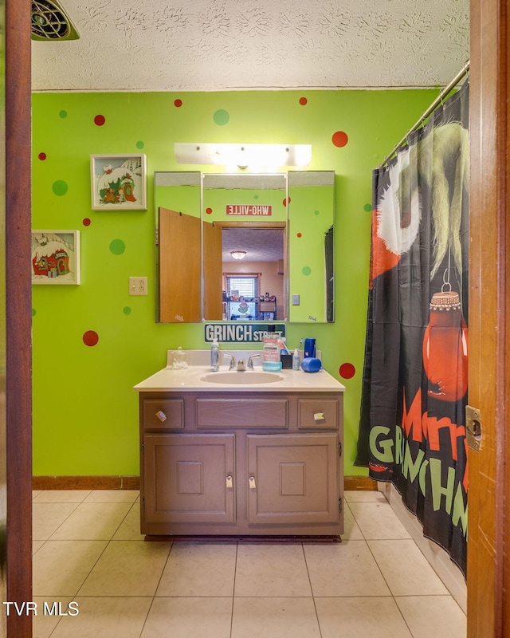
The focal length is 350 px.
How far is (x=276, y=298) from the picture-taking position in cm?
208

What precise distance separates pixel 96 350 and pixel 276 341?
110cm

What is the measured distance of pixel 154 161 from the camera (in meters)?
2.08

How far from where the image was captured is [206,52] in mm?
1762

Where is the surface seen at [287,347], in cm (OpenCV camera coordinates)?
(20, 17, 212)

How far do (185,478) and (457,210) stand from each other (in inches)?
61.1

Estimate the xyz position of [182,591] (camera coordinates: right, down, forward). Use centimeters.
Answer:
(-29, 107, 137)

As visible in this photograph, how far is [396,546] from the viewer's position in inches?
64.3

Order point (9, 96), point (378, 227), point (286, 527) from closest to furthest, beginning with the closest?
1. point (9, 96)
2. point (286, 527)
3. point (378, 227)

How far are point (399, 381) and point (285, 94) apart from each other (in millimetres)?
1752

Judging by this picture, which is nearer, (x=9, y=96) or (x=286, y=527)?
(x=9, y=96)

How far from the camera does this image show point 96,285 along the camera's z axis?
6.93 ft

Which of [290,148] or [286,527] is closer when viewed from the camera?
[286,527]

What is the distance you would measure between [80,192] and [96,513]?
1.83 m

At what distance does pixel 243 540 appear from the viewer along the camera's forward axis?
1.65 m

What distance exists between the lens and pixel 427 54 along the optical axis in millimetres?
1783

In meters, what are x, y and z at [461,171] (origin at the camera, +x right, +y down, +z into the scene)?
(0.70, -0.50, 1.19)

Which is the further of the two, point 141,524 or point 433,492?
point 141,524

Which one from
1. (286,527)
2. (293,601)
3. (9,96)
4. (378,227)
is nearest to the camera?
(9,96)

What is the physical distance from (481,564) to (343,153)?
2050 mm

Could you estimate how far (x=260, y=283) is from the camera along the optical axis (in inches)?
80.9

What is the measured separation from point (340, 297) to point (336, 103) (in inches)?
45.0

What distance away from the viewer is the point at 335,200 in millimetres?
2086
